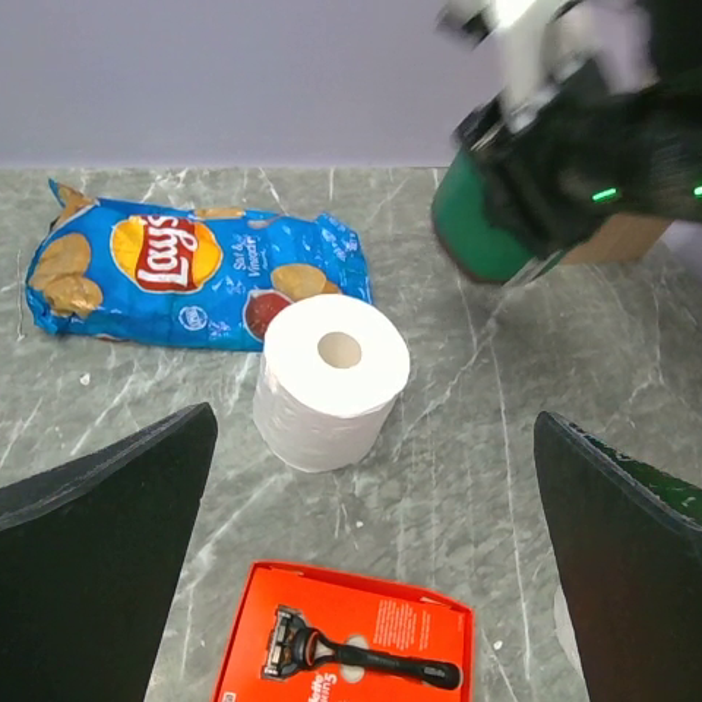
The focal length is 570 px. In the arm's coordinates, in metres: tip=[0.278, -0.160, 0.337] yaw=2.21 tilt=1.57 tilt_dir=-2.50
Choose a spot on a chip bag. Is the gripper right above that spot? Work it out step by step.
Chip bag: pixel (122, 271)
Spot straight below the gripper: (252, 660)
Gap right in the picture ~ -0.164 m
Gap up in the picture ~ 0.285 m
Picture right, in the arm's axes = (cos(yaw), sin(yaw)) = (cos(2.21), sin(2.21)) = (-0.597, 0.803)
Picture up, in the arm's axes = (-sin(yaw), cos(yaw)) = (-0.803, -0.597)
Move = gap right * picture right + gap up * picture up = -0.164 * (-0.597, 0.803) + 0.285 * (-0.803, -0.597) = (-0.131, -0.302) m
Goal = tip + move = (0.278, -0.160) + (-0.131, -0.302) = (0.147, -0.462) m
Distance to move = sqrt((-0.131)**2 + (-0.302)**2) = 0.329 m
Lined up (within 0.02 m)? 0.329 >= 0.02, so no
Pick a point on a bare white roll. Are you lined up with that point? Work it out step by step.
Bare white roll: pixel (332, 379)
Spot straight below the gripper: (252, 660)
Gap right in the picture ~ 0.021 m
Gap up in the picture ~ 0.171 m
Picture right, in the arm's axes = (cos(yaw), sin(yaw)) = (cos(2.21), sin(2.21)) = (-0.597, 0.803)
Picture up, in the arm's axes = (-sin(yaw), cos(yaw)) = (-0.803, -0.597)
Move = gap right * picture right + gap up * picture up = 0.021 * (-0.597, 0.803) + 0.171 * (-0.803, -0.597) = (-0.150, -0.085) m
Goal = tip + move = (0.278, -0.160) + (-0.150, -0.085) = (0.128, -0.245) m
Distance to move = sqrt((-0.150)**2 + (-0.085)**2) = 0.172 m
Lined up (within 0.02 m)? 0.172 >= 0.02, so no
